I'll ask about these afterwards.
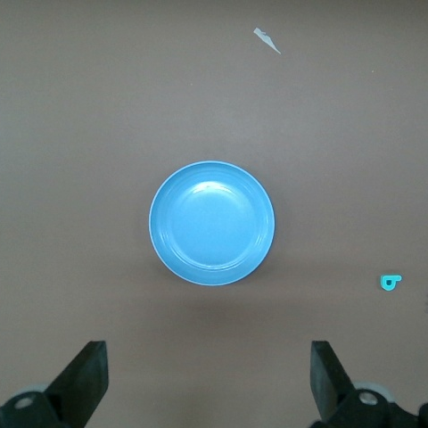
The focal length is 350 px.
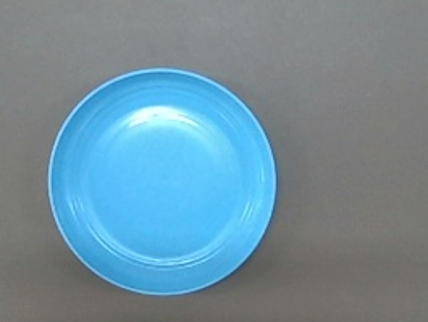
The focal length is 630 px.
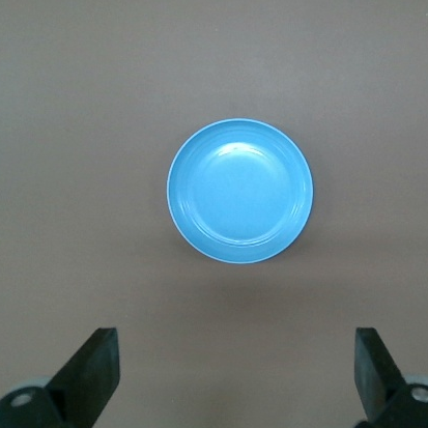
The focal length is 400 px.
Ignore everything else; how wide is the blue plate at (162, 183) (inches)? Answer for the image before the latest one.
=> 7.9 in
